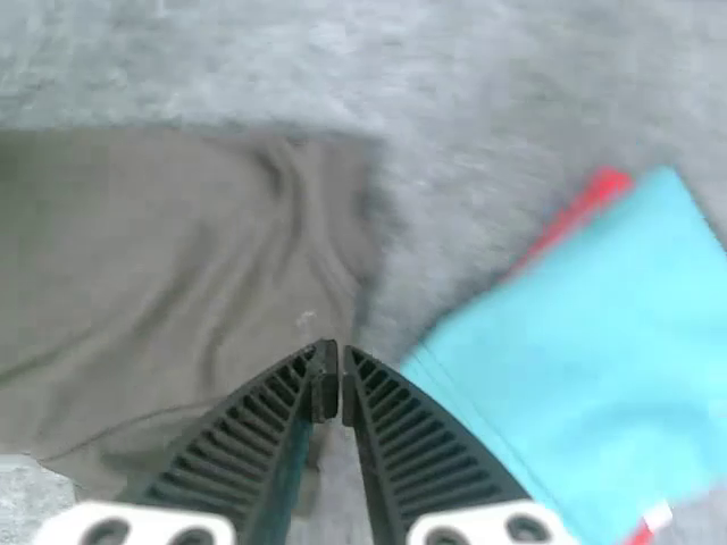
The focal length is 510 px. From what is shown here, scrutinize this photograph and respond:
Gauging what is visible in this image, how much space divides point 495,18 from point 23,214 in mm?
232

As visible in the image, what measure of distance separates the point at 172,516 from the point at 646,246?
0.231 metres

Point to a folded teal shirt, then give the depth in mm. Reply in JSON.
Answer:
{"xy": [579, 363], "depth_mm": 243}

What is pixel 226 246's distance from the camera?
0.244 metres

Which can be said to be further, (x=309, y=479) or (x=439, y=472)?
(x=309, y=479)

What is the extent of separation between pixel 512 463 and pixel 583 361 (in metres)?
0.059

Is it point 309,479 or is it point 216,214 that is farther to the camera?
point 309,479

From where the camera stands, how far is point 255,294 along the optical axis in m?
0.250

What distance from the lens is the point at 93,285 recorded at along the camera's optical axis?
24.1cm

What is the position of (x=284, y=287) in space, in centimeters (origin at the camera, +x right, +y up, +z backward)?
(-4.4, -0.7, -25.1)

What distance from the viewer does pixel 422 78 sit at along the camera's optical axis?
0.238 metres

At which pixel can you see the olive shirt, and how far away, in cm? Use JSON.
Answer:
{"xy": [149, 285], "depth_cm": 24.4}

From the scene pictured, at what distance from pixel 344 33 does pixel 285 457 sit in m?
0.196

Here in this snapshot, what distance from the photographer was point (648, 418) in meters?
0.246

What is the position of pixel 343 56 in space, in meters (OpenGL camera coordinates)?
(-0.014, 0.098, -0.232)

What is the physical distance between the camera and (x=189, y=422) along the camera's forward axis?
25.9cm

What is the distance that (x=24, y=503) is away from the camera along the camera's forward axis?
25.7 centimetres

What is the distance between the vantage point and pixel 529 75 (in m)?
0.243

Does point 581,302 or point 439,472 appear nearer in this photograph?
point 439,472
